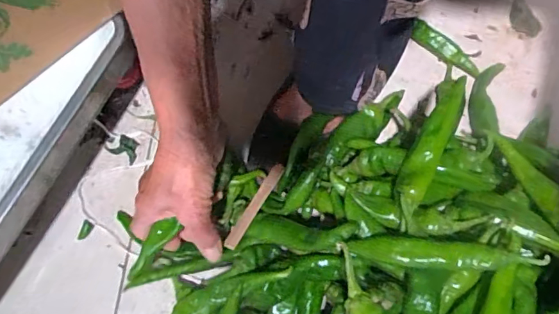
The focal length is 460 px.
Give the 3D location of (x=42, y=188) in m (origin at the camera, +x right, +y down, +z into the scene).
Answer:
(-0.208, 0.028, 0.412)

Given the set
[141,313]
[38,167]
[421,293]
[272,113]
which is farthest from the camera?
[272,113]

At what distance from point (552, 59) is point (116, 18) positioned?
50.1 cm

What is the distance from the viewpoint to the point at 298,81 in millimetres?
484

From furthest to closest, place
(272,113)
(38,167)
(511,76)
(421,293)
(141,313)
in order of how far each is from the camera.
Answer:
1. (511,76)
2. (272,113)
3. (141,313)
4. (38,167)
5. (421,293)

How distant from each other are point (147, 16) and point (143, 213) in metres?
0.164

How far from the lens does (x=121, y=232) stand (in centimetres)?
47.2

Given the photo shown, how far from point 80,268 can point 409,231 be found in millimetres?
315

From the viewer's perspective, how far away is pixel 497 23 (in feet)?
1.872

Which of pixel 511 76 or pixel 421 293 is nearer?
pixel 421 293

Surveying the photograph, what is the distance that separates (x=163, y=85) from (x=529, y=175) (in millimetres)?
334

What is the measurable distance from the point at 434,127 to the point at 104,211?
1.090 feet

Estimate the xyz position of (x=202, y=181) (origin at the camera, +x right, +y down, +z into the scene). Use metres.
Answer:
(-0.058, 0.018, 0.355)

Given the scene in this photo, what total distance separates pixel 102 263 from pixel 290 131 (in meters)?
0.228

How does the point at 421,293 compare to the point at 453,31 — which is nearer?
the point at 421,293

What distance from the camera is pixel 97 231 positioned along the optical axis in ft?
1.541

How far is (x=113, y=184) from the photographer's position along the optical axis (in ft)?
1.606

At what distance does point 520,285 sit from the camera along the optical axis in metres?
0.334

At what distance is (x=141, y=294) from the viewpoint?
0.453 meters

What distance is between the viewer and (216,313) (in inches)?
16.39

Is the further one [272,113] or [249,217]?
[272,113]

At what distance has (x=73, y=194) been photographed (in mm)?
482

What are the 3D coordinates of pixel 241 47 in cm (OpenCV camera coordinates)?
(-4.4, -13.0, 55.0)
